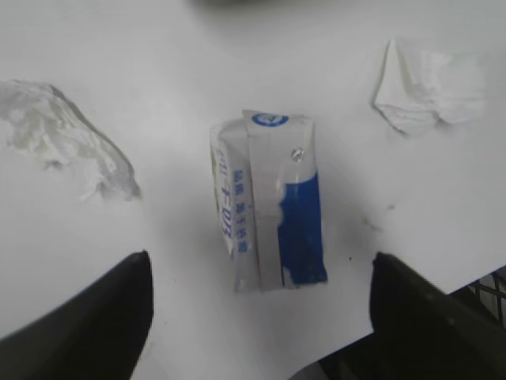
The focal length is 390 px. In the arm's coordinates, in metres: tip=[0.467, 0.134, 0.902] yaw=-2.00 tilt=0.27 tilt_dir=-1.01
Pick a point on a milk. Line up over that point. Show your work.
Milk: at (269, 209)
Where the gripper would land: (248, 250)
Offset right in the picture ≈ 0.009 m
Offset up in the picture ≈ 0.016 m
Picture right, in the arm's axes = (cos(yaw), sin(yaw)) = (cos(-2.00), sin(-2.00)) = (-0.416, -0.909)
Picture up, in the arm's axes = (-sin(yaw), cos(yaw)) = (0.909, -0.416)
Move = offset right * picture right + offset up * picture up = 0.009 * (-0.416, -0.909) + 0.016 * (0.909, -0.416) = (0.011, -0.015) m
Goal = tip + move = (0.467, 0.134) + (0.011, -0.015) = (0.478, 0.119) m
Length of the move = sqrt(0.011^2 + (-0.015)^2) = 0.019 m
Lined up before moving (within 0.02 m)? 0.019 < 0.02, so yes
